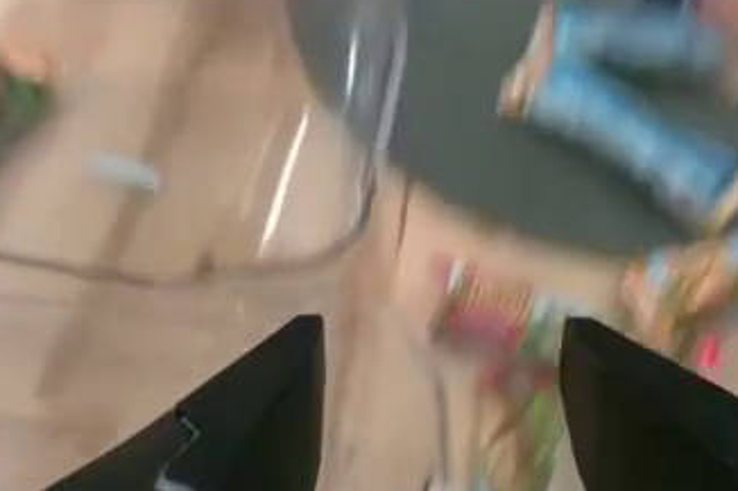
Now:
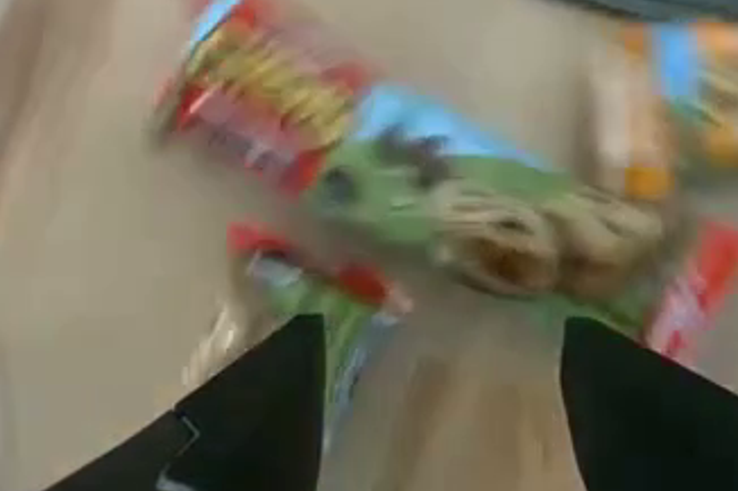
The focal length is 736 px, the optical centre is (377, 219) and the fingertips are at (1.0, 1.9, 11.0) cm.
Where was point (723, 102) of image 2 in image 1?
[683, 289]
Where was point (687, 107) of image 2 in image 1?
[669, 293]
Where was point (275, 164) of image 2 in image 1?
[500, 338]
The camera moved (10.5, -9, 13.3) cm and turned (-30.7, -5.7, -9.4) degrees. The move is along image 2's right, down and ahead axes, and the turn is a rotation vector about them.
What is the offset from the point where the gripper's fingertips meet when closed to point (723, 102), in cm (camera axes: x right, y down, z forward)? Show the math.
In image 1: (683, 289)
Lens distortion: small
Corrected for the turn = (683, 289) rotated by (30.7, 5.7, 9.4) degrees = (821, -67)
Shift in y = -67 - 102 = -169 px
Pixels from centre = -67 - 219 = -286 px
Depth = (focal length × move down - pixels from centre × move ahead) / shift = (736 × (-9) - (-286) × 13.3) / (-169) = (-6624 - (-3803.8)) / (-169) = -2820.2 / (-169) = 16.7 cm
Right of the camera = (x - centre x) × depth / focal length = (723 - 377) × 16.7 / 736 = 7.9 cm
Down from the camera = (y - centre y) × depth / focal length = (102 - 219) × 16.7 / 736 = -2.7 cm
Offset = (right, down, depth) - fingertips = (7.9, -2.7, 16.7) - (1.0, 1.9, 11.0) = (6.9, -4.6, 5.7) cm
Between the fingers? no
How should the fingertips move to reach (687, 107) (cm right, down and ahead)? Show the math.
In image 1: (669, 293)
Lens distortion: small
Corrected for the turn = (669, 293) rotated by (30.7, 5.7, 9.4) degrees = (803, -65)
Shift in y = -65 - 107 = -172 px
Pixels from centre = -65 - 219 = -284 px
Depth = (focal length × move down - pixels from centre × move ahead) / shift = (736 × (-9) - (-284) × 13.3) / (-172) = (-6624 - (-3777.2)) / (-172) = -2846.8 / (-172) = 16.6 cm
Right of the camera = (x - centre x) × depth / focal length = (687 - 377) × 16.6 / 736 = 7.0 cm
Down from the camera = (y - centre y) × depth / focal length = (107 - 219) × 16.6 / 736 = -2.5 cm
Offset = (right, down, depth) - fingertips = (7.0, -2.5, 16.6) - (1.0, 1.9, 11.0) = (6.0, -4.4, 5.6) cm
Between the fingers? no
